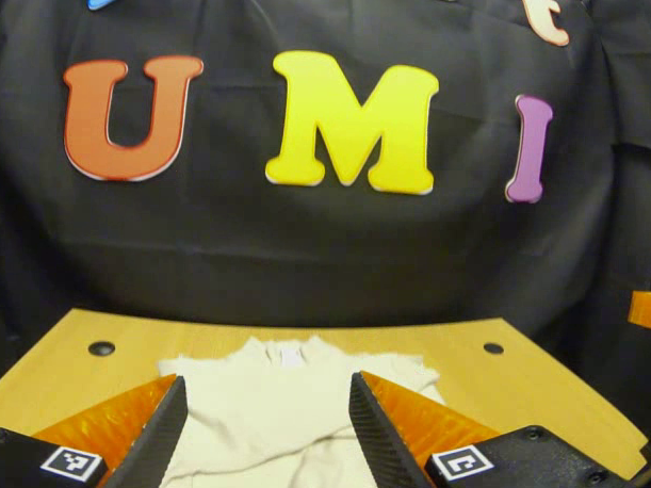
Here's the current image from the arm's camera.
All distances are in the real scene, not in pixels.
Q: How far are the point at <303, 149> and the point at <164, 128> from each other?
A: ~10.7 in.
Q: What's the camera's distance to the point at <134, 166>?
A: ~22.3 in.
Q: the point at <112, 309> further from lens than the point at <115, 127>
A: Yes.
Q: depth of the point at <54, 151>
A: ~20.0 in.
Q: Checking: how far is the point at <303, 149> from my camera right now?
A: ~23.7 in.
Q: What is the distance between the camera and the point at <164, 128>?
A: ~22.0 in.
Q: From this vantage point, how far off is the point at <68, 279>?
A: ~23.5 in.
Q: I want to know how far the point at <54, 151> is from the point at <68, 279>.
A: ~12.8 in.
